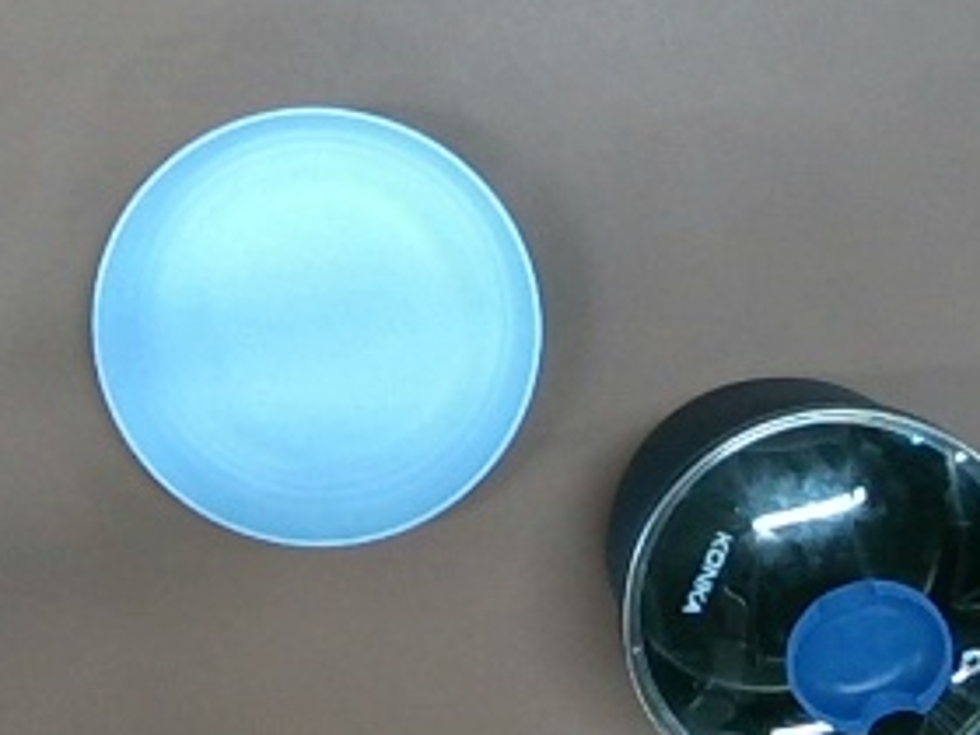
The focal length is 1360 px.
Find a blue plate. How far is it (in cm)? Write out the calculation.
Pixel: (313, 327)
Endpoints: (92, 329), (544, 329)
Size in pixels = 544 - 92 = 452 px
Actual size ~ 20.0 cm
Depth = focal length * actual size / size in pixels = 1360 * 20.0 / 452 = 60.2 cm
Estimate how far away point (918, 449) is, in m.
0.552
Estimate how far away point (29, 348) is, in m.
0.629
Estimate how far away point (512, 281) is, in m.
0.604
